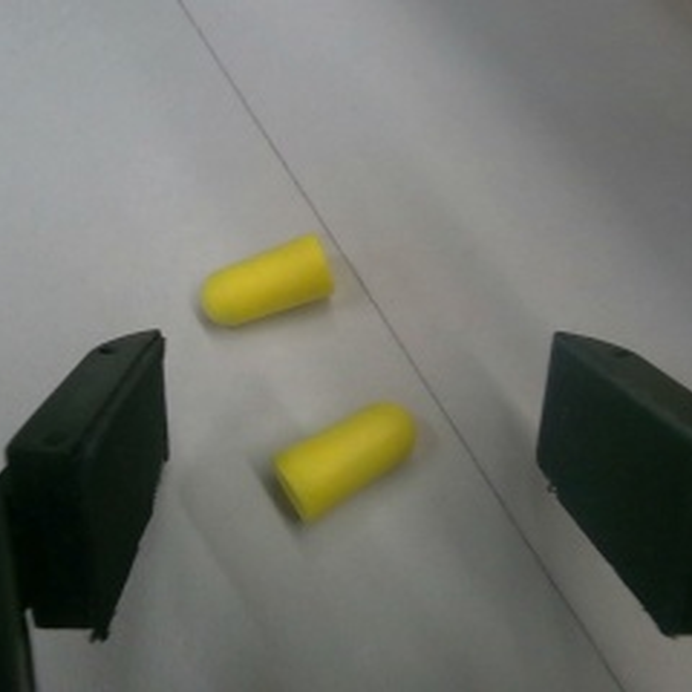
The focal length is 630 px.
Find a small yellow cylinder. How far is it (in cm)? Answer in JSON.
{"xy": [353, 454], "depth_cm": 10.1}
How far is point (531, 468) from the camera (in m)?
0.110
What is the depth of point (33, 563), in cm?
6.5
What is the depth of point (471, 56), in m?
0.150
